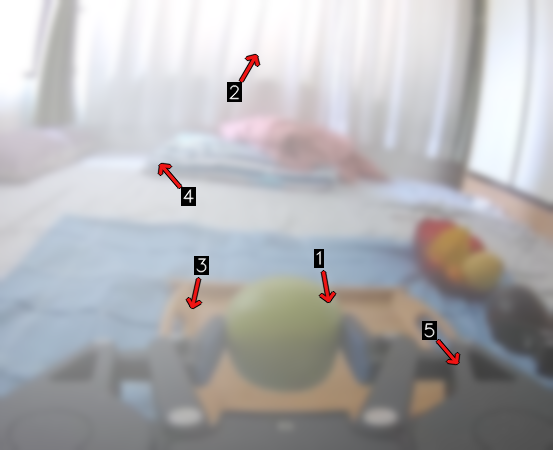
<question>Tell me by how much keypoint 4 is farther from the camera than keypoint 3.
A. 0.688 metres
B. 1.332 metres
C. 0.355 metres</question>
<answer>A. 0.688 metres</answer>
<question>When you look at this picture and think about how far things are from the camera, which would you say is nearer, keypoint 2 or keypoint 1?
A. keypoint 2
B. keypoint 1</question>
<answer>B. keypoint 1</answer>
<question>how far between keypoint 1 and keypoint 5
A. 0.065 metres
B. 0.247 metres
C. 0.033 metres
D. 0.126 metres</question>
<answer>A. 0.065 metres</answer>
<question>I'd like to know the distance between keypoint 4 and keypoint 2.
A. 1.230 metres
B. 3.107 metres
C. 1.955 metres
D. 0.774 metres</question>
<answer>D. 0.774 metres</answer>
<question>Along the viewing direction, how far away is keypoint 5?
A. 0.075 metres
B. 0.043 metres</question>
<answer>A. 0.075 metres</answer>
